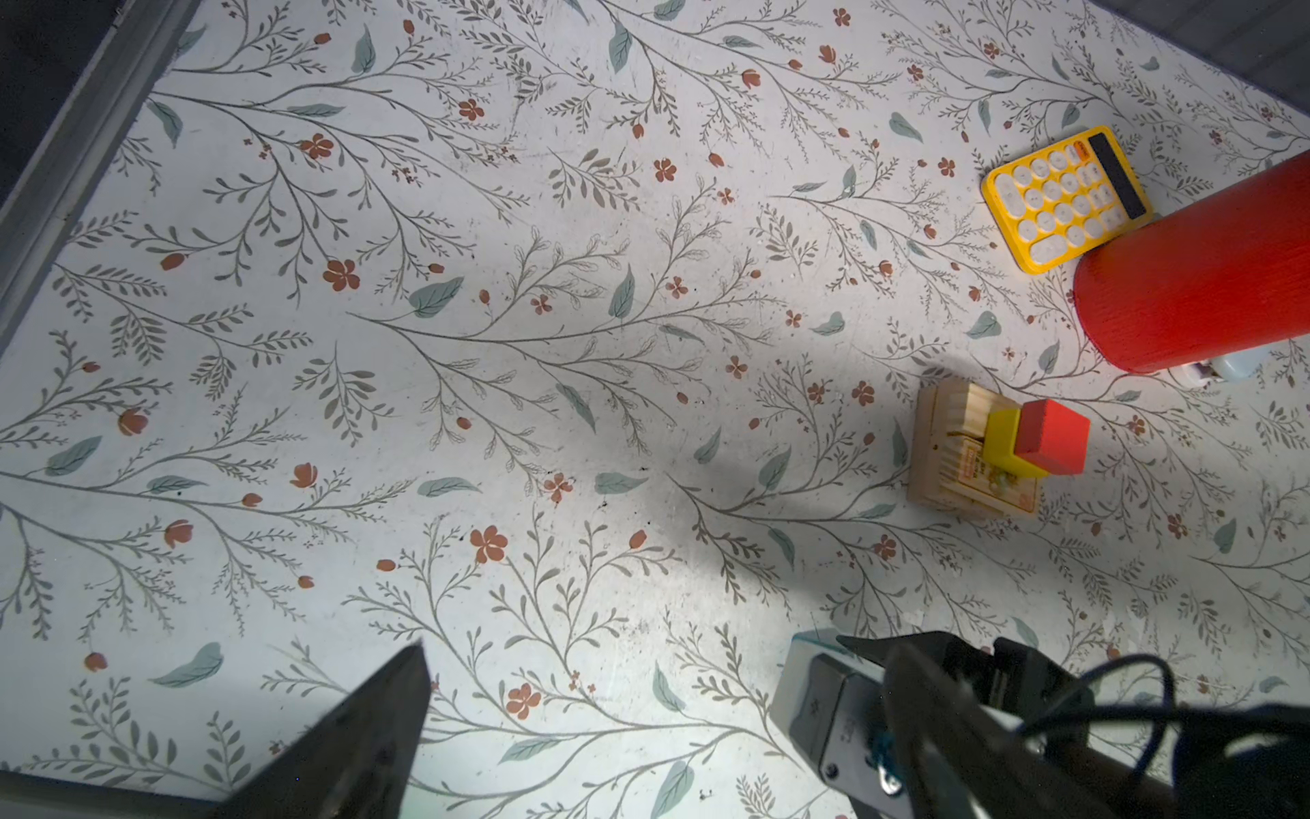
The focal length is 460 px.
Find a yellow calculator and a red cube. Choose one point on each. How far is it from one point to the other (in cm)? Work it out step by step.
Yellow calculator: at (1066, 197), depth: about 37.3 cm
Red cube: at (1053, 428), depth: about 25.0 cm
Offset in the image plane: about 20.7 cm
Depth offset = 37.3 - 25.0 = 12.3 cm
Straight-line distance = sqrt(offset in the image plane^2 + depth offset^2) = sqrt(20.7^2 + 12.3^2) = 24.1 cm
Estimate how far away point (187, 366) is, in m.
0.236
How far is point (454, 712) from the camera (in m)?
0.235
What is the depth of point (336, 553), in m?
0.236
